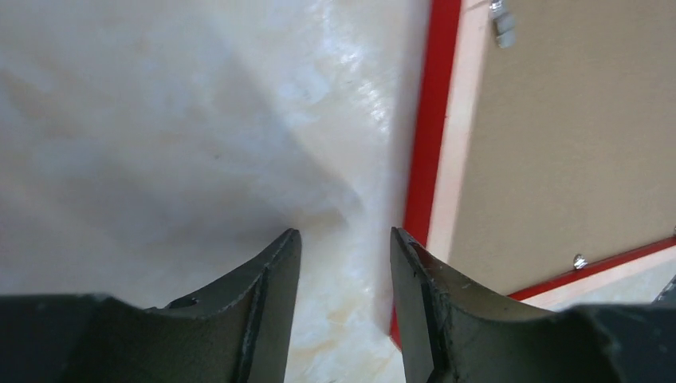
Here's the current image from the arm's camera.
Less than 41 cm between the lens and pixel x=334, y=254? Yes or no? Yes.
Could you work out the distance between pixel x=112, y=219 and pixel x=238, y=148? Approx. 5.0 cm.
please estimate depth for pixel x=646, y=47 Approx. 21.2 cm.
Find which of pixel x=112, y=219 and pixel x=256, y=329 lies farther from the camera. Pixel x=112, y=219.
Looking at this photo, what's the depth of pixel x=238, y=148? Approx. 13.1 cm.
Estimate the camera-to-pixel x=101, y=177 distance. Approx. 11.3 cm.
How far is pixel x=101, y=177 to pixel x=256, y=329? Approx. 7.9 cm.
